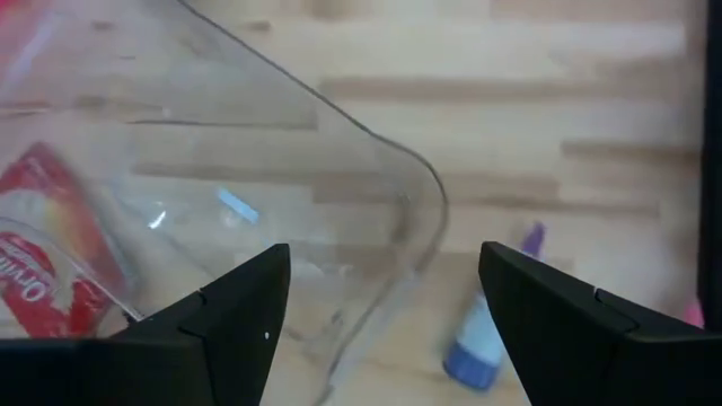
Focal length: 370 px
If the red snack packet at 40,254 should be pushed toward the purple bottle at 483,332, do the fingers go on its right or left side in the camera image? left
If you stuck a marker halfway between the red snack packet at 40,254 and the purple bottle at 483,332, which side of the marker would the red snack packet at 40,254 be on, right or left? left
If objects in the photo were listed from top to bottom, which of the red snack packet at 40,254 or the purple bottle at 483,332 would come later? the purple bottle
